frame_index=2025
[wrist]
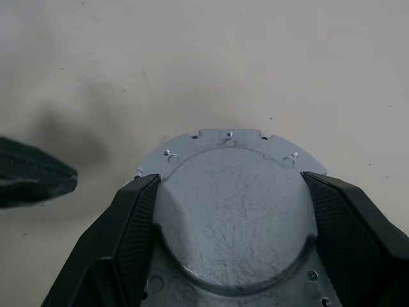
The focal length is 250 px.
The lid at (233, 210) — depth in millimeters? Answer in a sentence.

Along the camera's viewing axis, the lid at (233, 210) is 87 mm out.

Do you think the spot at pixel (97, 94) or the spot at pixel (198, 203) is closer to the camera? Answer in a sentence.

Looking at the spot at pixel (97, 94) and the spot at pixel (198, 203), what sits nearer the lens is the spot at pixel (198, 203).

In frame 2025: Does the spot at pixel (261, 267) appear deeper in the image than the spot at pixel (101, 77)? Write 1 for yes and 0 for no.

0

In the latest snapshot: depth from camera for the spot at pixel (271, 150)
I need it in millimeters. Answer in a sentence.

Relative to the camera, the spot at pixel (271, 150) sits at a depth of 107 mm.

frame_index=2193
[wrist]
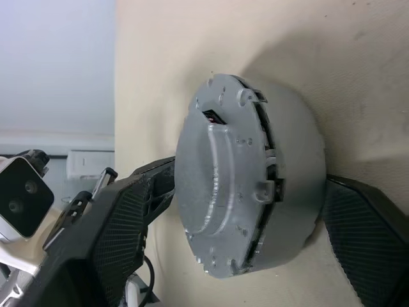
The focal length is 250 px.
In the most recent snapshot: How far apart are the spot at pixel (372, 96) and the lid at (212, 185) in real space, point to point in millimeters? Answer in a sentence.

The distance of the spot at pixel (372, 96) from the lid at (212, 185) is about 61 mm.

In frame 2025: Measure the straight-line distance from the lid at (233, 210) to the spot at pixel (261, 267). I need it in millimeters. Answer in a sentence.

The direct distance between the lid at (233, 210) and the spot at pixel (261, 267) works out to 20 mm.

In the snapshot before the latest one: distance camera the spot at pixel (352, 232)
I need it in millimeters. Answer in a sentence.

The camera depth at the spot at pixel (352, 232) is 67 mm.

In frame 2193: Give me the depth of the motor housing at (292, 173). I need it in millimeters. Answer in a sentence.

The range from the camera to the motor housing at (292, 173) is 78 mm.

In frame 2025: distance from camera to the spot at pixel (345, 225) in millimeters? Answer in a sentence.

The range from the camera to the spot at pixel (345, 225) is 70 mm.

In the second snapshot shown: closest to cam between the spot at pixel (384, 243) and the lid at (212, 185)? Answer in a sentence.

Of the spot at pixel (384, 243) and the lid at (212, 185), the lower depth value goes to the spot at pixel (384, 243).

